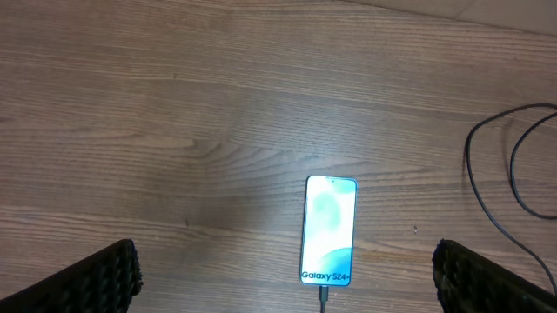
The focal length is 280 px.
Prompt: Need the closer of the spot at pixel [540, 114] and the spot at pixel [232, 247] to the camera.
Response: spot at pixel [232, 247]

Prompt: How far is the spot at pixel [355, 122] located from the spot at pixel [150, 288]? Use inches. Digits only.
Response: 15.2

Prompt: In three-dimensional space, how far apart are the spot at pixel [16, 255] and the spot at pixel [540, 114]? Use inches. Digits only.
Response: 32.8

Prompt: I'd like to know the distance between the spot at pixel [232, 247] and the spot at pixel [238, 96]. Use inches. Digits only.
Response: 8.8

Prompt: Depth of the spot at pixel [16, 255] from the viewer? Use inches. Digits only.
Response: 14.9

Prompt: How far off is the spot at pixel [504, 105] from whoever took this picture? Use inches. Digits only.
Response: 18.5

